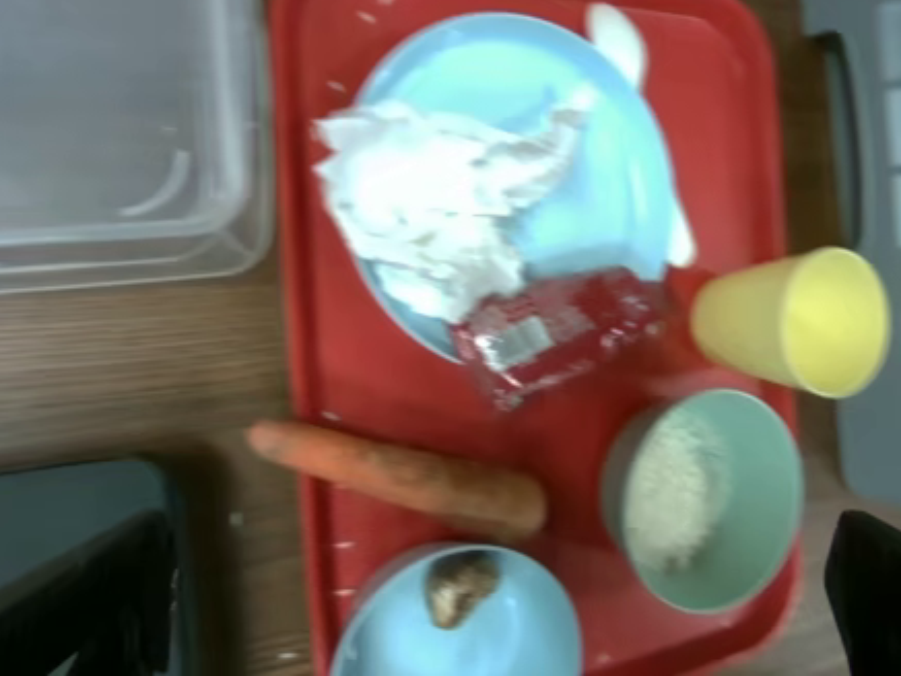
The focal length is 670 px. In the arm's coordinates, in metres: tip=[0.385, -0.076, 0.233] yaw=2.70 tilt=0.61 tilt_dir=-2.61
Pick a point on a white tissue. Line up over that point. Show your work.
White tissue: at (431, 174)
Where the gripper would land: (322, 394)
Error right in the image ~ 0.042 m
Error up in the image ~ 0.101 m
Image right, in the arm's axes = (cos(yaw), sin(yaw)) = (cos(2.70), sin(2.70)) = (-0.904, 0.427)
Image up, in the arm's axes = (-sin(yaw), cos(yaw)) = (-0.427, -0.904)
Move = error right * image right + error up * image up = 0.042 * (-0.904, 0.427) + 0.101 * (-0.427, -0.904) = (-0.081, -0.073) m
New position = tip + move = (0.385, -0.076) + (-0.081, -0.073) = (0.304, -0.149) m
Length of the move = sqrt((-0.081)**2 + (-0.073)**2) = 0.109 m
Already lined up (within 0.02 m)? 0.109 >= 0.02, so no
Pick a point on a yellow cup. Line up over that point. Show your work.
Yellow cup: at (770, 339)
Where the gripper would land: (322, 394)
Error right in the image ~ 0.209 m
Error up in the image ~ 0.027 m
Image right, in the arm's axes = (cos(yaw), sin(yaw)) = (cos(2.70), sin(2.70)) = (-0.904, 0.427)
Image up, in the arm's axes = (-sin(yaw), cos(yaw)) = (-0.427, -0.904)
Move = error right * image right + error up * image up = 0.209 * (-0.904, 0.427) + 0.027 * (-0.427, -0.904) = (-0.200, 0.065) m
New position = tip + move = (0.385, -0.076) + (-0.200, 0.065) = (0.185, -0.011) m
Length of the move = sqrt((-0.200)**2 + 0.065**2) = 0.210 m
Already lined up (within 0.02 m)? 0.210 >= 0.02, so no
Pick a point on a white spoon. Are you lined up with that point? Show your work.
White spoon: at (611, 29)
Where the gripper would land: (322, 394)
Error right in the image ~ 0.153 m
Error up in the image ~ 0.201 m
Image right, in the arm's axes = (cos(yaw), sin(yaw)) = (cos(2.70), sin(2.70)) = (-0.904, 0.427)
Image up, in the arm's axes = (-sin(yaw), cos(yaw)) = (-0.427, -0.904)
Move = error right * image right + error up * image up = 0.153 * (-0.904, 0.427) + 0.201 * (-0.427, -0.904) = (-0.224, -0.116) m
New position = tip + move = (0.385, -0.076) + (-0.224, -0.116) = (0.161, -0.192) m
Length of the move = sqrt((-0.224)**2 + (-0.116)**2) = 0.252 m
Lined up (within 0.02 m)? 0.252 >= 0.02, so no
